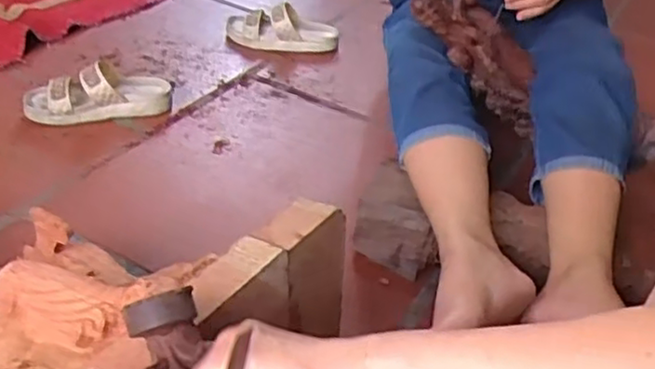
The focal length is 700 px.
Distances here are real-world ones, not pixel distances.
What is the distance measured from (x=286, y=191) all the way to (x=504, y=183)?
38.9cm

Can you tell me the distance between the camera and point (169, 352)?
452 millimetres

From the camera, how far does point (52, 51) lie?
4.226ft

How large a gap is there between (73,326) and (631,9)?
1.556 meters

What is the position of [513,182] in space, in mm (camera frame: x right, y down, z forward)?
(312, -4, 1178)

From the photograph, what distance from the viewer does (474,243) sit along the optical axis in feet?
2.495

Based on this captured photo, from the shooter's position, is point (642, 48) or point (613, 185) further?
point (642, 48)

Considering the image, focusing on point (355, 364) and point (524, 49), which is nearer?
point (355, 364)

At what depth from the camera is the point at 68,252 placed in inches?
29.09

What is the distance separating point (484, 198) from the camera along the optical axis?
0.827 meters

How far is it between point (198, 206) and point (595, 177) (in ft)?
1.703

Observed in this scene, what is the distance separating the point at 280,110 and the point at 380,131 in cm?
17.7

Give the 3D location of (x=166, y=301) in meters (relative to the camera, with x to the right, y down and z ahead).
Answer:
(-0.103, 0.074, 0.447)

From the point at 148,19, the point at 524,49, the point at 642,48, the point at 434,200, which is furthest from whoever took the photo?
the point at 642,48

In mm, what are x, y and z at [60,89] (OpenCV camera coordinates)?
(-422, -149, 1107)

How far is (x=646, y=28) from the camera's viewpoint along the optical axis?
5.455 ft

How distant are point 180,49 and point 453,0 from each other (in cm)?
60.3

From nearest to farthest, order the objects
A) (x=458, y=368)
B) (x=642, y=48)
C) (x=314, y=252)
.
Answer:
(x=458, y=368)
(x=314, y=252)
(x=642, y=48)

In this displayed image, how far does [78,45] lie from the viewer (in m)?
1.316

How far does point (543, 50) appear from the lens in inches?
39.85

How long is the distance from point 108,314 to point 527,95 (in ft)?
2.244

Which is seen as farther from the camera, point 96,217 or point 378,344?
point 96,217

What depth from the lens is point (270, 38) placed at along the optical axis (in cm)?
137.6
